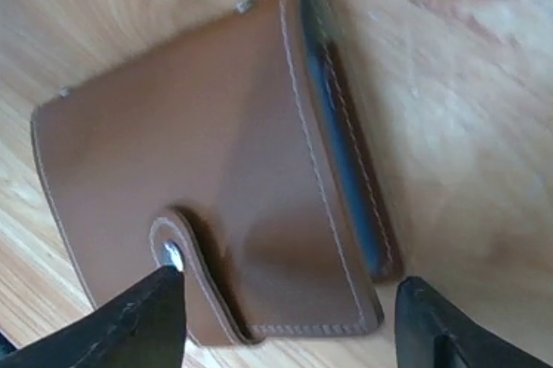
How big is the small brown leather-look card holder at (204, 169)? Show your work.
Actual span ~ 7.8 cm
Edges: (172, 40), (254, 344)
Span in pixels = sqrt((254 - 172)**2 + (344 - 40)**2) = 315 px
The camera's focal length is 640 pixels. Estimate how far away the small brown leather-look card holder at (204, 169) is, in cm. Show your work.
Depth = focal length * actual span / span in pixels = 640 * 7.8 / 315 = 15.8 cm
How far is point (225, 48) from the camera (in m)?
0.14
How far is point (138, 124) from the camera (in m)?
0.16
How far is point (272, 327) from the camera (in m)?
0.16
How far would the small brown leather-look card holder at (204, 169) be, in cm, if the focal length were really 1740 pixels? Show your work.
Depth = focal length * actual span / span in pixels = 1740 * 7.8 / 315 = 43.1 cm
